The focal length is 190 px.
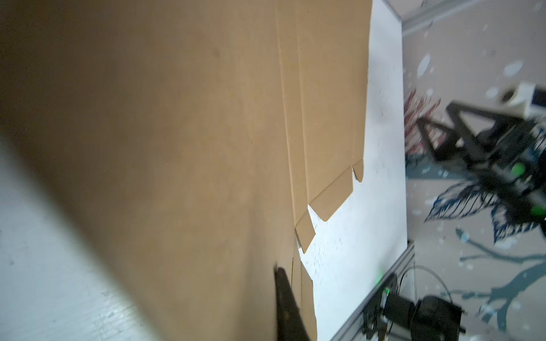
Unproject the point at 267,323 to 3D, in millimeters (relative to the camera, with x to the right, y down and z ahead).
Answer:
(-1, 48, 63)

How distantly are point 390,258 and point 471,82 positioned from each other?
54.6cm

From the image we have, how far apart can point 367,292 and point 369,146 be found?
32.7cm

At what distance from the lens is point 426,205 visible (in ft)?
2.212

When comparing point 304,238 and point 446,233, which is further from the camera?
point 446,233

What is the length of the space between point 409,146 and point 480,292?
0.462 m

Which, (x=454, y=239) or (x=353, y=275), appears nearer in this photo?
(x=353, y=275)

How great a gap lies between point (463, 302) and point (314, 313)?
2.102 feet

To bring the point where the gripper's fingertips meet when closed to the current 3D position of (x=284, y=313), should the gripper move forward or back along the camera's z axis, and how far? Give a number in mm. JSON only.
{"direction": "back", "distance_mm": 29}

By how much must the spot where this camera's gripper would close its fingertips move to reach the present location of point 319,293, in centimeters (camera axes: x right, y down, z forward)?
(8.2, 15.6, 23.7)

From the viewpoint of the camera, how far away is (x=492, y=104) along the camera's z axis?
543 millimetres

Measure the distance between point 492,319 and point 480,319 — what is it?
0.093ft

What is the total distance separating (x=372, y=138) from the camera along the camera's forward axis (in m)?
0.476

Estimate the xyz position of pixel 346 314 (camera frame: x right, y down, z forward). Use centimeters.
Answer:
(15.4, 28.4, 39.3)

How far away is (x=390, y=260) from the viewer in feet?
1.825

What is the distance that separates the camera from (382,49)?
525 mm

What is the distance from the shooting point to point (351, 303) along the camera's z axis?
406mm

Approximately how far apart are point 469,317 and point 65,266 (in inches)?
38.56

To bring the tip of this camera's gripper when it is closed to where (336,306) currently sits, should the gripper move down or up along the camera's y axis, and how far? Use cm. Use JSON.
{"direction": "down", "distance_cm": 20.1}

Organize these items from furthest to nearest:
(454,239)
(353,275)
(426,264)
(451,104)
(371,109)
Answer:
1. (426,264)
2. (454,239)
3. (371,109)
4. (353,275)
5. (451,104)

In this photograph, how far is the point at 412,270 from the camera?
691mm

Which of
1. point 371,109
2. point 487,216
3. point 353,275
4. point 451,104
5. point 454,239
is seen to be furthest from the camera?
point 454,239

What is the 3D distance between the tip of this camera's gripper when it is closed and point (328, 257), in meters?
0.293

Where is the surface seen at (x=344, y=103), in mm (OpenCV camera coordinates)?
(139, -114, 368)

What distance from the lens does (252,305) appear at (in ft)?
0.755

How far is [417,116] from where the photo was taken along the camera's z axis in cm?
67.6

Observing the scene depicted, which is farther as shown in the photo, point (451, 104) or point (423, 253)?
point (423, 253)
